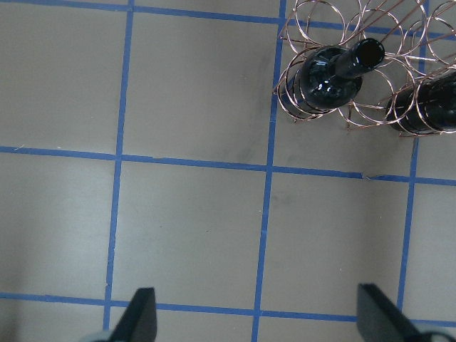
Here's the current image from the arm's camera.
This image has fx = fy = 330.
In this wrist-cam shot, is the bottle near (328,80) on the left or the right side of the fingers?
From the hand's current position, the bottle near (328,80) is to the right.
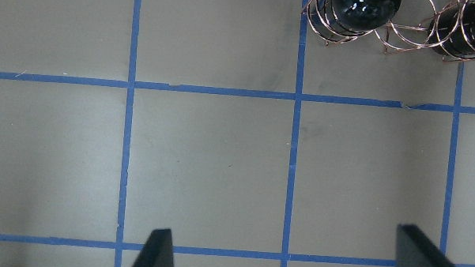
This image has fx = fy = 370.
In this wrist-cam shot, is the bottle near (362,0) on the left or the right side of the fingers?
From the hand's current position, the bottle near (362,0) is to the right.
